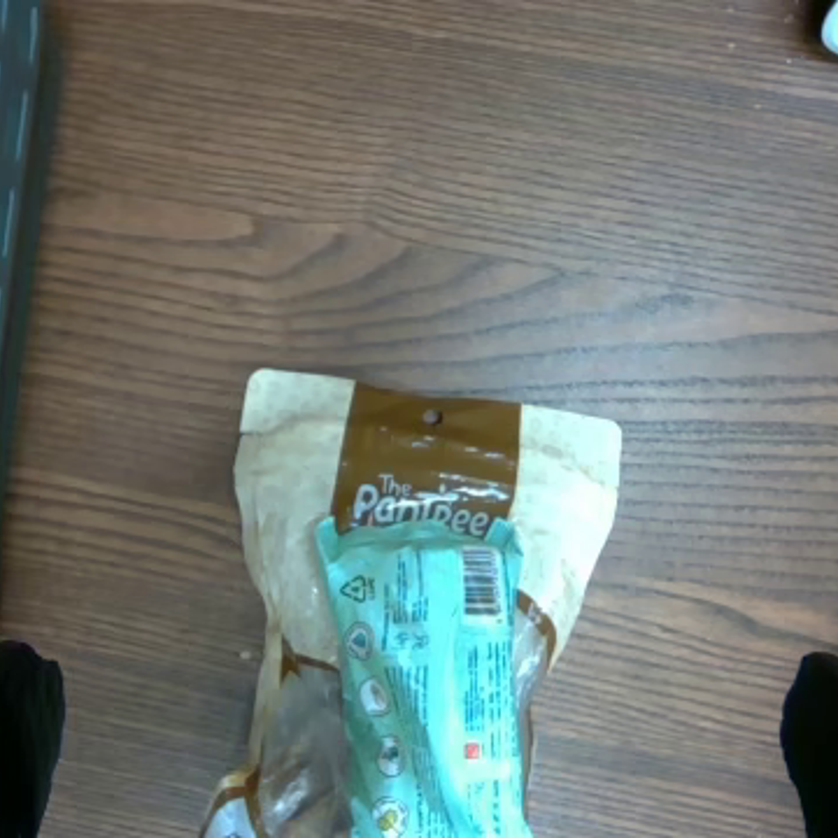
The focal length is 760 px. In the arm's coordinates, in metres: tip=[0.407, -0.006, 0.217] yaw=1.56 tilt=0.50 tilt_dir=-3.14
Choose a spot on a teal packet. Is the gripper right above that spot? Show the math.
Teal packet: pixel (420, 578)
Where the gripper would land: (414, 533)
Offset right in the picture ≈ 0.002 m
Offset up in the picture ≈ -0.015 m
Picture right, in the arm's axes = (cos(yaw), sin(yaw)) = (cos(1.56), sin(1.56)) = (0.011, 1.000)
Picture up, in the arm's axes = (-sin(yaw), cos(yaw)) = (-1.000, 0.011)
Move = offset right * picture right + offset up * picture up = 0.002 * (0.011, 1.000) + (-0.015) * (-1.000, 0.011) = (0.015, 0.002) m
Goal = tip + move = (0.407, -0.006) + (0.015, 0.002) = (0.422, -0.004) m
Length of the move = sqrt(0.015^2 + 0.002^2) = 0.015 m
Lined up (within 0.02 m)? 0.015 < 0.02, so yes
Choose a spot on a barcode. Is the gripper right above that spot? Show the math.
Barcode: pixel (483, 557)
Where the gripper would land: (414, 533)
Offset right in the picture ≈ 0.025 m
Offset up in the picture ≈ -0.009 m
Picture right, in the arm's axes = (cos(yaw), sin(yaw)) = (cos(1.56), sin(1.56)) = (0.011, 1.000)
Picture up, in the arm's axes = (-sin(yaw), cos(yaw)) = (-1.000, 0.011)
Move = offset right * picture right + offset up * picture up = 0.025 * (0.011, 1.000) + (-0.009) * (-1.000, 0.011) = (0.009, 0.025) m
Goal = tip + move = (0.407, -0.006) + (0.009, 0.025) = (0.416, 0.019) m
Length of the move = sqrt(0.009^2 + 0.025^2) = 0.027 m
Lined up (within 0.02 m)? 0.027 >= 0.02, so no
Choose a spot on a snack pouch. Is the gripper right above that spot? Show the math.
Snack pouch: pixel (394, 480)
Where the gripper would land: (414, 533)
Offset right in the picture ≈ -0.007 m
Offset up in the picture ≈ 0.018 m
Picture right, in the arm's axes = (cos(yaw), sin(yaw)) = (cos(1.56), sin(1.56)) = (0.011, 1.000)
Picture up, in the arm's axes = (-sin(yaw), cos(yaw)) = (-1.000, 0.011)
Move = offset right * picture right + offset up * picture up = -0.007 * (0.011, 1.000) + 0.018 * (-1.000, 0.011) = (-0.018, -0.007) m
Goal = tip + move = (0.407, -0.006) + (-0.018, -0.007) = (0.389, -0.013) m
Length of the move = sqrt((-0.018)^2 + (-0.007)^2) = 0.019 m
Lined up (within 0.02 m)? 0.019 < 0.02, so yes
